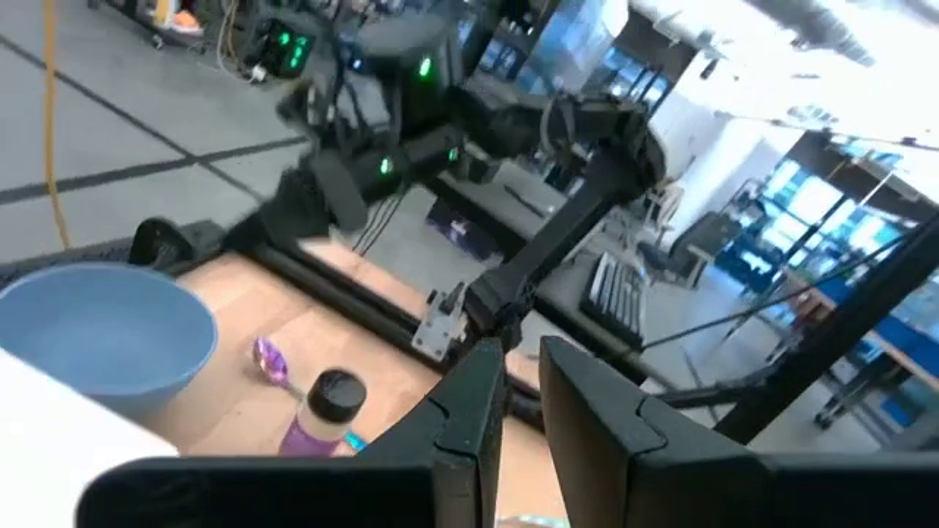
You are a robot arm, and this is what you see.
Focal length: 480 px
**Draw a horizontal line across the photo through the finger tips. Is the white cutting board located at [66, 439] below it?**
Yes.

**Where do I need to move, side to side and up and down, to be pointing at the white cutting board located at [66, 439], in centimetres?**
The offset is 27.0 cm left and 14.9 cm down.

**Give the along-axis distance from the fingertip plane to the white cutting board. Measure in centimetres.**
14.7 cm from the fingertips.

